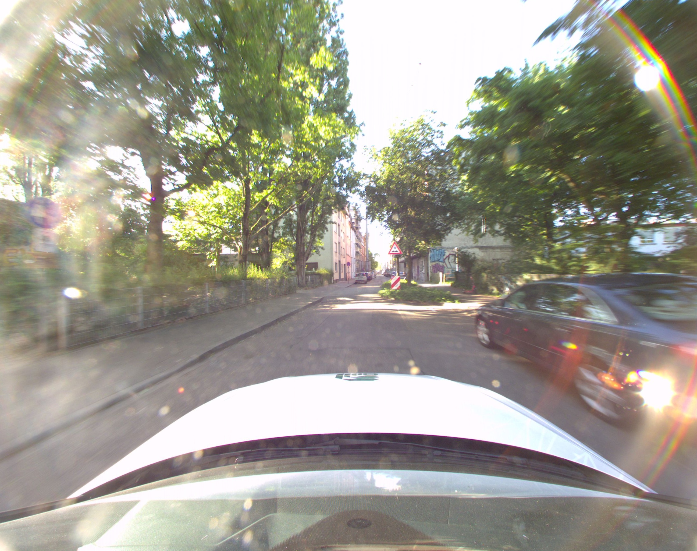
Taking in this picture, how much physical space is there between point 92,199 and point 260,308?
6313 mm

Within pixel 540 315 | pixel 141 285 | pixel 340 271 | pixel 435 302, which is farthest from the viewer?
pixel 340 271

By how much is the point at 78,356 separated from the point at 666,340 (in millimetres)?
8050

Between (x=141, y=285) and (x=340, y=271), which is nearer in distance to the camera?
(x=141, y=285)

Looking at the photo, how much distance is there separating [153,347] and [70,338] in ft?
6.57

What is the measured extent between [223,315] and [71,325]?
12.7ft

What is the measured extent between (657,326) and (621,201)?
34.7 ft

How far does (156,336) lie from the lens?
6.23 m

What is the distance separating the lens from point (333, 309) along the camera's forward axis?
11.4 metres

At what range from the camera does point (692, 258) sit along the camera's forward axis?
22.6 feet

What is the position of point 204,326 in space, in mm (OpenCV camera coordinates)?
(-4217, 1473, 7380)

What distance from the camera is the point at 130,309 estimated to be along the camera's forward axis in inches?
252

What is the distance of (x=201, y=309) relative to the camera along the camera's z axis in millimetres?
8859

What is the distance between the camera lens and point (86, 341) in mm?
5555

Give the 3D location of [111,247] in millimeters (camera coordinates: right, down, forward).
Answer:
(-25793, -2816, 27821)

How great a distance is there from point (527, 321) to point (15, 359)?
28.1ft

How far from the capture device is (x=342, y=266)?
42137 millimetres

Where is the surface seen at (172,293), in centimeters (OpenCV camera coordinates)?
(-524, 56, 757)

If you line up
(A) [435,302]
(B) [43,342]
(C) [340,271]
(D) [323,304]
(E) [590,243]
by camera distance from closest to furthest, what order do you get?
(B) [43,342]
(E) [590,243]
(A) [435,302]
(D) [323,304]
(C) [340,271]

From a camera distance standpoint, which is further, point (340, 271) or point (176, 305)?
point (340, 271)

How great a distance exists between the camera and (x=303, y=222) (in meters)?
23.5

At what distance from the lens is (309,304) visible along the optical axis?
12920 mm

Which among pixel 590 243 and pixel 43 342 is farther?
pixel 590 243
